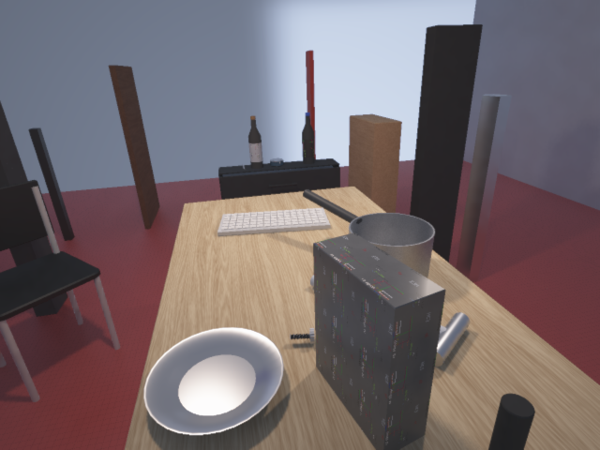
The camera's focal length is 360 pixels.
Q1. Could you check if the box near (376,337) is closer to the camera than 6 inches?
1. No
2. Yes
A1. 1

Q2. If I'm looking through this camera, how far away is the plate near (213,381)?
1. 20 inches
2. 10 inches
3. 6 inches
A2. 1

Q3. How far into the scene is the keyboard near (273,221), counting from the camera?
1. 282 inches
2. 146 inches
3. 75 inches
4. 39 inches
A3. 4

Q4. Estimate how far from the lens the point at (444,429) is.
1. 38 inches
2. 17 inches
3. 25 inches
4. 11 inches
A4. 2

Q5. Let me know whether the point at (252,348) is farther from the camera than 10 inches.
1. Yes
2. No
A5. 1

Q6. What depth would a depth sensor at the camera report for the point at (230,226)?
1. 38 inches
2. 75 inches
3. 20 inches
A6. 1

